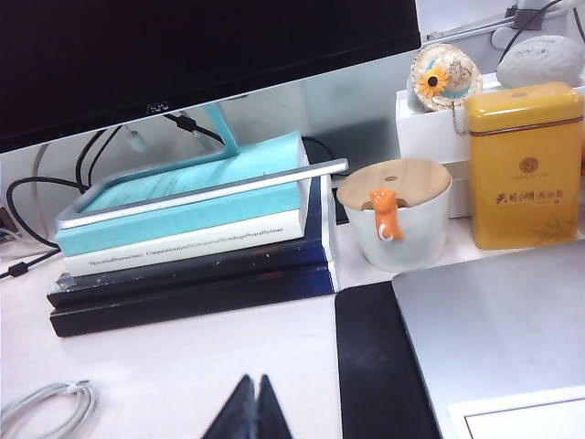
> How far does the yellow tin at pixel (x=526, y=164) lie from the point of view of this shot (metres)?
0.347
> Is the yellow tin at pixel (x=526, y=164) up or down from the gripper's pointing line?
down
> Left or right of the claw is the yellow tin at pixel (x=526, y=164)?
right
